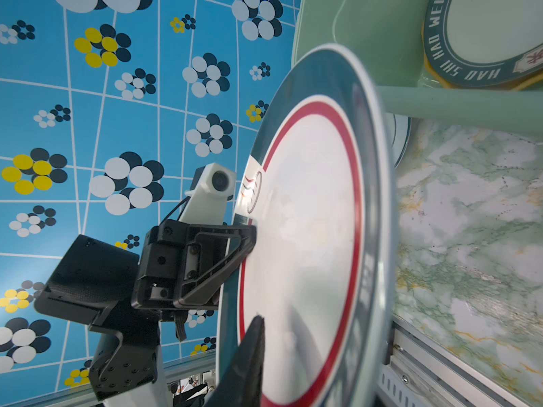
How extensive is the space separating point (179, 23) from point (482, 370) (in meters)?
0.80

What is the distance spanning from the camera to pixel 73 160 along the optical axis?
20.47 inches

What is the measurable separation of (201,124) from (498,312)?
24.98 inches

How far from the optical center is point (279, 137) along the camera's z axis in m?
0.17

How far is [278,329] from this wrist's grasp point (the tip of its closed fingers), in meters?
0.03

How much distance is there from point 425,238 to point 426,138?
0.13 meters

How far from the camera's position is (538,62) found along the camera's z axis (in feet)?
0.59

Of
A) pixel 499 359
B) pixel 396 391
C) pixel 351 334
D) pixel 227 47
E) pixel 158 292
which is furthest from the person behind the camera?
pixel 227 47

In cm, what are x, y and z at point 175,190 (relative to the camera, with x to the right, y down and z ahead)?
(-24.2, -3.2, 59.8)

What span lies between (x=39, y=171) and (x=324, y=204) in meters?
0.65

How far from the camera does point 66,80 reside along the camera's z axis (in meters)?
0.50

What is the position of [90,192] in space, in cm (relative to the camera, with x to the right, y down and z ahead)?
(-40.4, -2.4, 53.7)

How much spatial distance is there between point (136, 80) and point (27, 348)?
600 mm

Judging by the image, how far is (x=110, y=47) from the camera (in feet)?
1.69

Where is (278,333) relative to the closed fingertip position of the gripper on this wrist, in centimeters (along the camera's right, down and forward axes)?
(-0.3, 1.3, 2.1)

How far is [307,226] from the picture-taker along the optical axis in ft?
0.37

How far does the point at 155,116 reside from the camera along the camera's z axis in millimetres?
561

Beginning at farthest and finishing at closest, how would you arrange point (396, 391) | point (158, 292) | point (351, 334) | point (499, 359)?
1. point (396, 391)
2. point (499, 359)
3. point (158, 292)
4. point (351, 334)

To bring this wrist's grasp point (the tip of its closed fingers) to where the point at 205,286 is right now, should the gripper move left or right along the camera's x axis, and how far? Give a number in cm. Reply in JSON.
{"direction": "left", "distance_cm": 6.0}

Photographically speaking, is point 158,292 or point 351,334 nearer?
point 351,334

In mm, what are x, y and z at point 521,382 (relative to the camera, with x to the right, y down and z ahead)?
(245, 164, 209)

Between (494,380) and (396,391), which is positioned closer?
(494,380)

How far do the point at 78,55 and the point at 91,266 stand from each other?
49.4 cm

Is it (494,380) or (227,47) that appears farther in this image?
(227,47)

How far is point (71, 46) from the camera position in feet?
1.61

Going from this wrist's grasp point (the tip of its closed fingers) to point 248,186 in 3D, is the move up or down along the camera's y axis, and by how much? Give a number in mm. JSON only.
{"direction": "up", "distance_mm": 64}

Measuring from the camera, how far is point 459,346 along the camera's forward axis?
26.0cm
